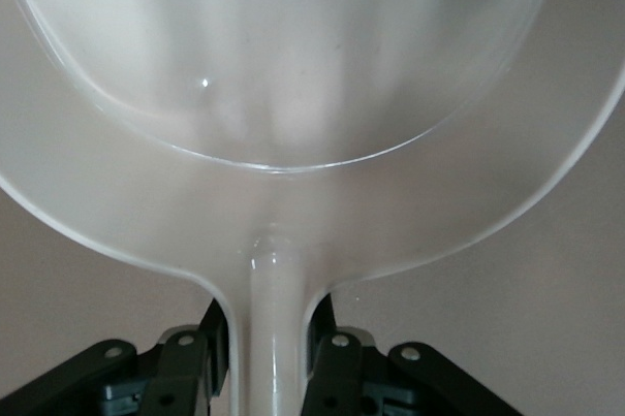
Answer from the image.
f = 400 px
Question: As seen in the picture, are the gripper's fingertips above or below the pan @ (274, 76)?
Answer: below

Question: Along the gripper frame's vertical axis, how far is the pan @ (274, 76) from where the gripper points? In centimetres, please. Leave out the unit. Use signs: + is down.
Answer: -10.2

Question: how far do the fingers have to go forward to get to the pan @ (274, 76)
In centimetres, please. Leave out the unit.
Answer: 1.2

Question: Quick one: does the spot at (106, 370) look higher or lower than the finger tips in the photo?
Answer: lower

